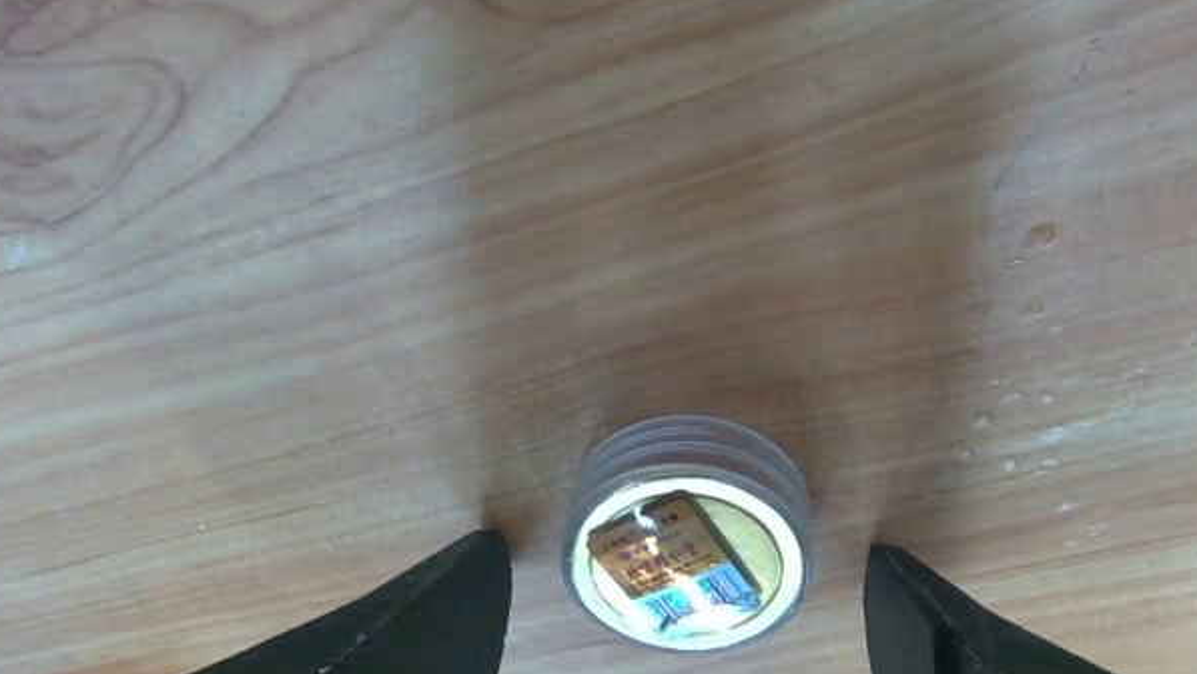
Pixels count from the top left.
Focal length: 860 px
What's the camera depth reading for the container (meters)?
0.128 m.

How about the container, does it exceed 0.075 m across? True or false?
False.

